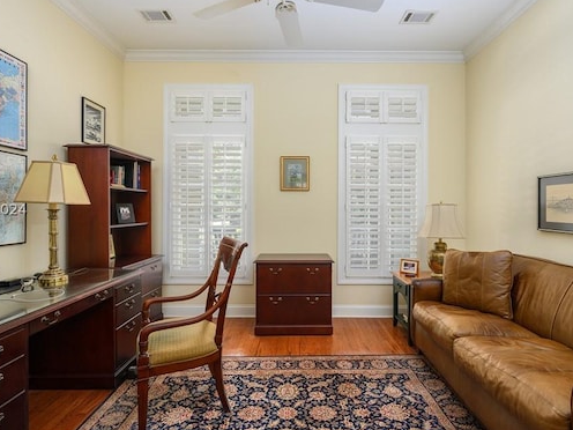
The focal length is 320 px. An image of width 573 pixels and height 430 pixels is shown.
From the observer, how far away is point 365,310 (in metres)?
3.90

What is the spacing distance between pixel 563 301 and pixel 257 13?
3.38m

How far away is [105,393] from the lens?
8.00 feet

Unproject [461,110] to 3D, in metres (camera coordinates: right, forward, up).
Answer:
(2.14, 3.84, 1.28)

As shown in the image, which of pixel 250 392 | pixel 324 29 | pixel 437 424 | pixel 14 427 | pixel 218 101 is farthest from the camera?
pixel 218 101

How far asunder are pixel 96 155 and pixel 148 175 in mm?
855

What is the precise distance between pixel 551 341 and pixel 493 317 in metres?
0.39

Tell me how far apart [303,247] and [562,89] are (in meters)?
2.80

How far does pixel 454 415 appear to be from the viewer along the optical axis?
211 cm

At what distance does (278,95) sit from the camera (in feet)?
12.7

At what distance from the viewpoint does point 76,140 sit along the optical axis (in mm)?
3079

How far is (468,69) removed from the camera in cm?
374

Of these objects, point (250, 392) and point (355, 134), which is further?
point (355, 134)

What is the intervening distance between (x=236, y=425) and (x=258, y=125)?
118 inches

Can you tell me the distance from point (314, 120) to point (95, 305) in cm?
289

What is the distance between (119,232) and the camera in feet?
12.3

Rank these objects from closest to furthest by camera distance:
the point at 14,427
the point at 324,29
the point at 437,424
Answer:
1. the point at 14,427
2. the point at 437,424
3. the point at 324,29

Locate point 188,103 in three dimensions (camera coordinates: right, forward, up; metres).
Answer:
(-1.17, 3.89, 1.34)

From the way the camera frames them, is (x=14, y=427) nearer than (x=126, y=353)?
Yes

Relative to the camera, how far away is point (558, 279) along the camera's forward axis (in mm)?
2218

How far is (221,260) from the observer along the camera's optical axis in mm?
2526

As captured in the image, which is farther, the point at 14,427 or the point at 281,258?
the point at 281,258

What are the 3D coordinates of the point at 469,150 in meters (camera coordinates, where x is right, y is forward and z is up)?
(2.19, 3.77, 0.77)
